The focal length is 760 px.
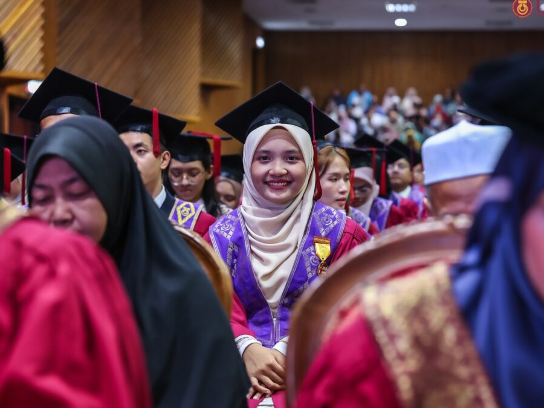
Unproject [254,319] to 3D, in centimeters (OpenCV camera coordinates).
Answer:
(-9, 58, 383)

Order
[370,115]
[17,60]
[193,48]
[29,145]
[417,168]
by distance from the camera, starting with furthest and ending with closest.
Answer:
[370,115], [193,48], [417,168], [17,60], [29,145]

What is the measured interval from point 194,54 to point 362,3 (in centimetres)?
660

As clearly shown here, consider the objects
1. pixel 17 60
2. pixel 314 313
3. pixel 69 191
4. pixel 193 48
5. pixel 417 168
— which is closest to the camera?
pixel 314 313

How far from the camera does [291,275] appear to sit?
3826mm

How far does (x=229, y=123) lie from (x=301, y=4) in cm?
1523

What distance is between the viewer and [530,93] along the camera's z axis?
1.30 meters

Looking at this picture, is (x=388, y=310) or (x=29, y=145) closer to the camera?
(x=388, y=310)

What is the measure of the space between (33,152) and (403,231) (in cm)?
104

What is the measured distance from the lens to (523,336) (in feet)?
4.40

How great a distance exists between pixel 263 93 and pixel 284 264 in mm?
953

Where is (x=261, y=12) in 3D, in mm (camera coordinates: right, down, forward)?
(-274, -4948, 19717)

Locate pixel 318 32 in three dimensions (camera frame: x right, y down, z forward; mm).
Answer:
(1407, -5207, 23199)

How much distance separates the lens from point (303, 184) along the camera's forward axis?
4031 millimetres

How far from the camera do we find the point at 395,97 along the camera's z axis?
2227 cm

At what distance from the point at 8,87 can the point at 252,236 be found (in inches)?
221

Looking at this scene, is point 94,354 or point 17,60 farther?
point 17,60

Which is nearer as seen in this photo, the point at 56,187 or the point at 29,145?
the point at 56,187

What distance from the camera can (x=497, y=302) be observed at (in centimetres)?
136

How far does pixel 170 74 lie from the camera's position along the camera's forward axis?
42.7 ft

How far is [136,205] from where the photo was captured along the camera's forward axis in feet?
7.21

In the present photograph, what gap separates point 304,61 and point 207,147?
57.1 feet

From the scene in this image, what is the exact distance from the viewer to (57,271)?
53.7 inches
